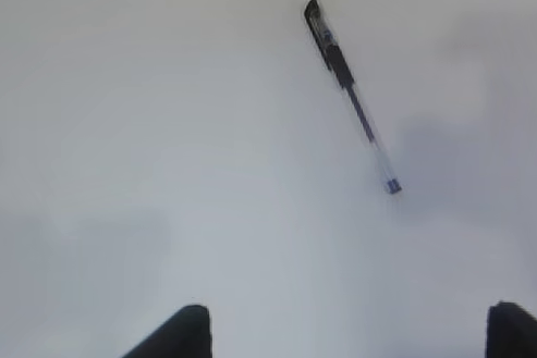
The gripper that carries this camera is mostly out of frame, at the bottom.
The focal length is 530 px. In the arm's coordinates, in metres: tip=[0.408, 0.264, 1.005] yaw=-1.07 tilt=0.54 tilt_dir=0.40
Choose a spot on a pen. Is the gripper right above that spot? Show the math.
Pen: at (331, 52)
Going straight down, the gripper lands at: (322, 310)
Gap right in the picture ≈ 0.003 m
Gap up in the picture ≈ 0.178 m
Picture right, in the arm's axes = (cos(yaw), sin(yaw)) = (cos(-1.07), sin(-1.07)) = (0.480, -0.877)
Picture up, in the arm's axes = (-sin(yaw), cos(yaw)) = (0.877, 0.480)
Move = gap right × picture right + gap up × picture up = 0.003 × (0.480, -0.877) + 0.178 × (0.877, 0.480) = (0.158, 0.083) m
New position = tip + move = (0.408, 0.264) + (0.158, 0.083) = (0.566, 0.347) m
Distance to move = √(0.158² + 0.083²) = 0.178 m
Lined up (within 0.02 m)? 0.178 ≥ 0.02, so no
